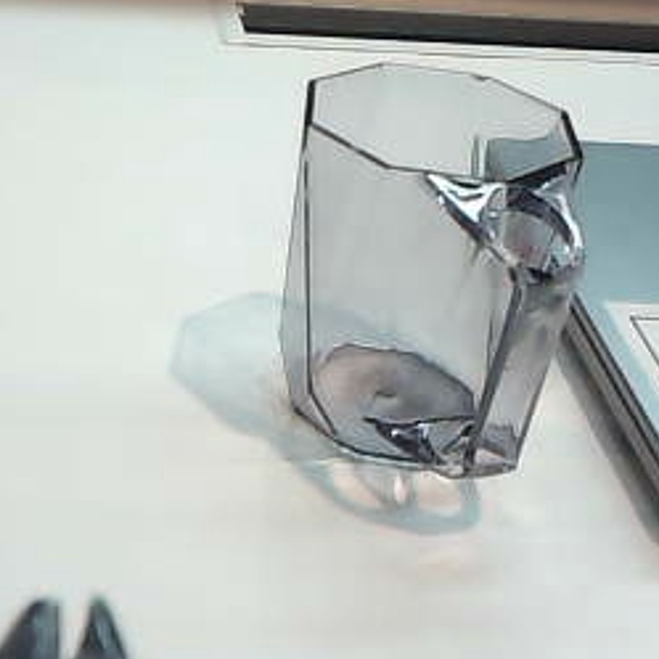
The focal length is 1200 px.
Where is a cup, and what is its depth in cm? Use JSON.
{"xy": [438, 239], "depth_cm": 31.1}
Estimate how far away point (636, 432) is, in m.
0.369
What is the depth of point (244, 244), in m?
0.473
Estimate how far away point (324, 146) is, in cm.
32.9
